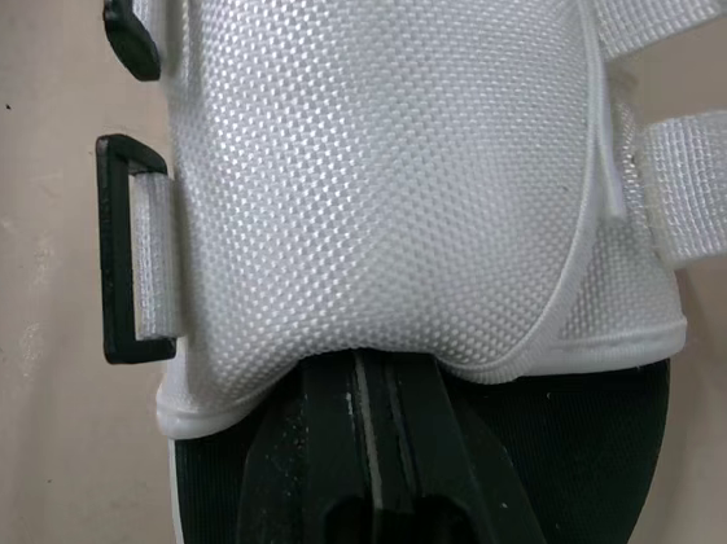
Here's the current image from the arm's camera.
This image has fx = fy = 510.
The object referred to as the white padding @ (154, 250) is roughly 25mm long.
